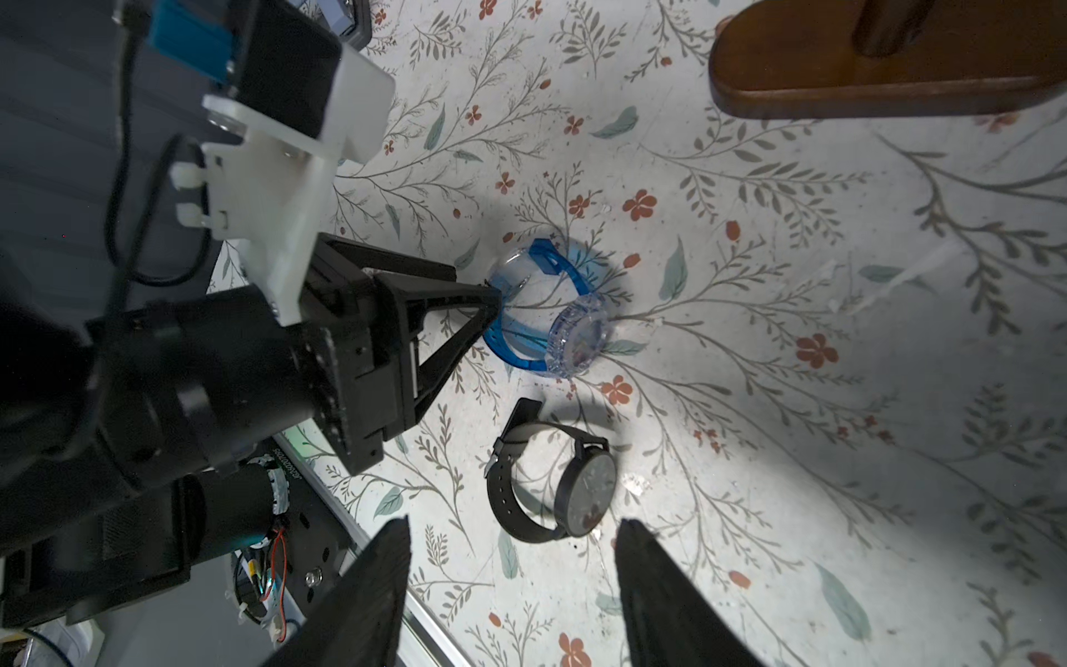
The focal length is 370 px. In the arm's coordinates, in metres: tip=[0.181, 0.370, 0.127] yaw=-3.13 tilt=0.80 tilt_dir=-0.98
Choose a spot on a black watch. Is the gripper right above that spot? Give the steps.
Black watch: pixel (584, 492)
Going straight down, the gripper lands at: (629, 469)
Error right in the picture ≈ -0.013 m
Error up in the picture ≈ -0.006 m
Picture right, in the arm's axes = (cos(yaw), sin(yaw)) = (cos(-3.13), sin(-3.13)) = (-1.000, -0.012)
Picture up, in the arm's axes = (-sin(yaw), cos(yaw)) = (0.012, -1.000)
Move = error right · picture right + error up · picture up = -0.013 · (-1.000, -0.012) + (-0.006) · (0.012, -1.000) = (0.013, 0.006) m
Target = tip + move = (0.181, 0.370) + (0.013, 0.006) = (0.194, 0.376) m
Distance to move = √(0.013² + 0.006²) = 0.014 m
Lined up (within 0.02 m)? 0.014 < 0.02, so yes
